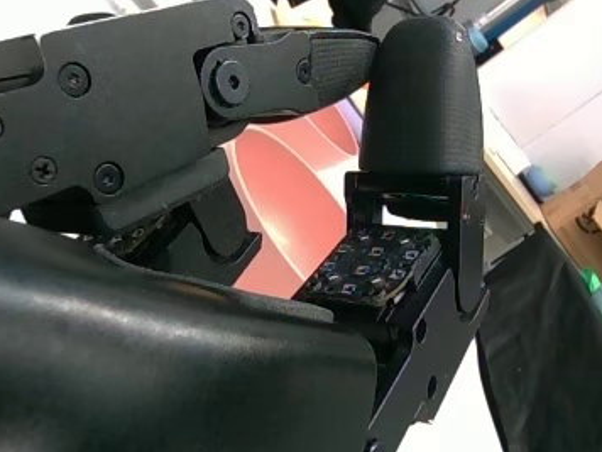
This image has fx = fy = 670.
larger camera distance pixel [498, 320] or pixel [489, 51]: pixel [489, 51]
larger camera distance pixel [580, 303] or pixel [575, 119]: pixel [575, 119]
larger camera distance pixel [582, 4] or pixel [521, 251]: pixel [582, 4]
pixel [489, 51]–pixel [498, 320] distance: 1.6 m
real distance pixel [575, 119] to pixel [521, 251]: 1.2 m
